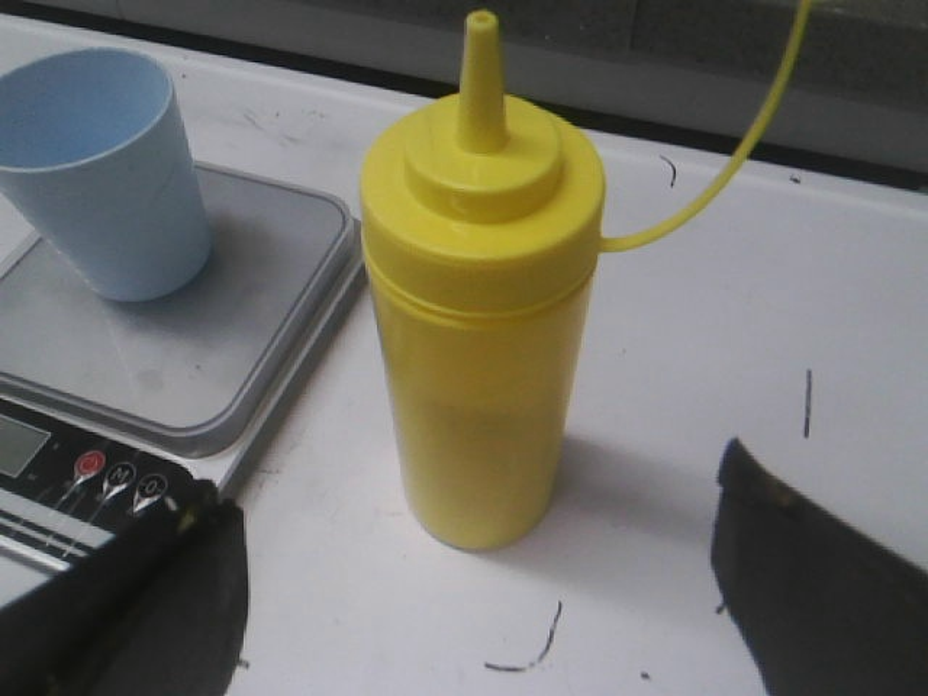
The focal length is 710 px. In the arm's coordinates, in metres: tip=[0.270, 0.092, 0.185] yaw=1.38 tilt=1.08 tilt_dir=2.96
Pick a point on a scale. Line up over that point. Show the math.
Scale: pixel (134, 399)
Where the gripper would land: below the picture
Error right in the picture: about -0.142 m
Error up in the picture: about 0.121 m
Picture right, in the arm's axes = (cos(yaw), sin(yaw)) = (cos(1.38), sin(1.38)) = (0.190, 0.982)
Picture up, in the arm's axes = (-sin(yaw), cos(yaw)) = (-0.982, 0.190)
Move = error right * picture right + error up * picture up = -0.142 * (0.190, 0.982) + 0.121 * (-0.982, 0.190) = (-0.146, -0.116) m
Goal = tip + move = (0.270, 0.092) + (-0.146, -0.116) = (0.124, -0.024) m
Distance to move = sqrt((-0.146)^2 + (-0.116)^2) = 0.186 m
Lined up already (within 0.02 m)? 0.186 >= 0.02, so no
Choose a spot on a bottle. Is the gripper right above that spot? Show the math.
Bottle: pixel (485, 187)
Where the gripper would land: below the picture
Error right in the picture: about 0.004 m
Error up in the picture: about 0.075 m
Picture right, in the arm's axes = (cos(yaw), sin(yaw)) = (cos(1.38), sin(1.38)) = (0.190, 0.982)
Picture up, in the arm's axes = (-sin(yaw), cos(yaw)) = (-0.982, 0.190)
Move = error right * picture right + error up * picture up = 0.004 * (0.190, 0.982) + 0.075 * (-0.982, 0.190) = (-0.073, 0.018) m
Goal = tip + move = (0.270, 0.092) + (-0.073, 0.018) = (0.197, 0.110) m
Distance to move = sqrt((-0.073)^2 + 0.018^2) = 0.075 m
Lined up (within 0.02 m)? 0.075 >= 0.02, so no
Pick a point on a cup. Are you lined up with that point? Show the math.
Cup: pixel (68, 122)
Where the gripper would land: below the picture
Error right in the picture: about -0.170 m
Error up in the picture: about 0.216 m
Picture right, in the arm's axes = (cos(yaw), sin(yaw)) = (cos(1.38), sin(1.38)) = (0.190, 0.982)
Picture up, in the arm's axes = (-sin(yaw), cos(yaw)) = (-0.982, 0.190)
Move = error right * picture right + error up * picture up = -0.170 * (0.190, 0.982) + 0.216 * (-0.982, 0.190) = (-0.244, -0.126) m
Goal = tip + move = (0.270, 0.092) + (-0.244, -0.126) = (0.026, -0.034) m
Distance to move = sqrt((-0.244)^2 + (-0.126)^2) = 0.275 m
Lined up (within 0.02 m)? 0.275 >= 0.02, so no
